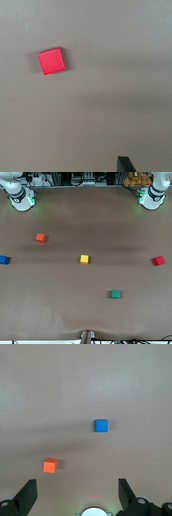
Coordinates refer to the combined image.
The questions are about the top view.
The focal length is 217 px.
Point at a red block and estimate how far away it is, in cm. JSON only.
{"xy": [52, 60], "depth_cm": 47.3}
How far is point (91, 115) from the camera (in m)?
0.559
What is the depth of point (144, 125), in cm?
56.5
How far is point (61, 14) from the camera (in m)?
0.495
